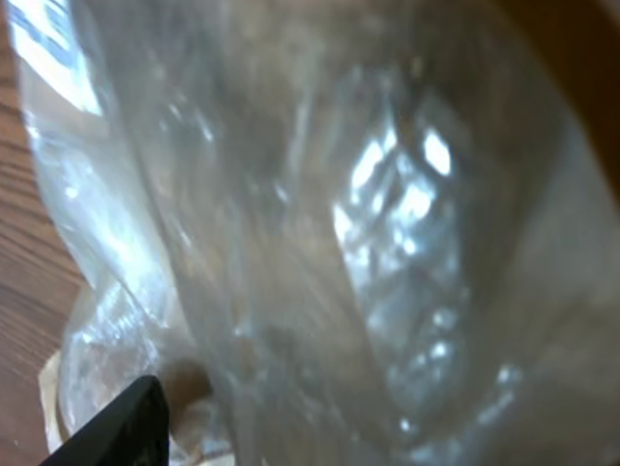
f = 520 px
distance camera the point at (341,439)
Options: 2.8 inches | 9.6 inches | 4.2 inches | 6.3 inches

4.2 inches

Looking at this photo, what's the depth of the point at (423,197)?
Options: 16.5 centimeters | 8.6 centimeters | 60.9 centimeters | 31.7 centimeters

8.6 centimeters

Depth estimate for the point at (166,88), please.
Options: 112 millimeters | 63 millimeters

112 millimeters

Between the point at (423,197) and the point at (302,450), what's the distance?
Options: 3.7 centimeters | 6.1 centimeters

6.1 centimeters

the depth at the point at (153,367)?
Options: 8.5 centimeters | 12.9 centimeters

12.9 centimeters

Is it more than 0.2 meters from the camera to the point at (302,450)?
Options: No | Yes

No

